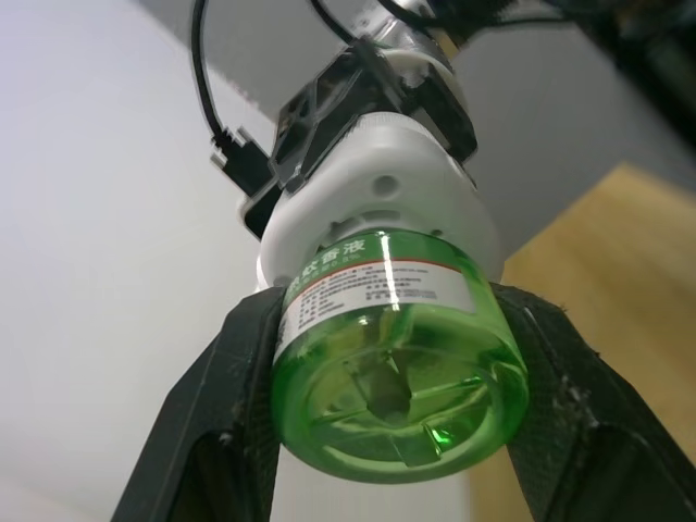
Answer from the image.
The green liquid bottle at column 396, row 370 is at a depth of 2.7 inches.
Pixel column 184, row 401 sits 2.5 inches from the camera.
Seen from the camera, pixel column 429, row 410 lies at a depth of 2.9 inches.
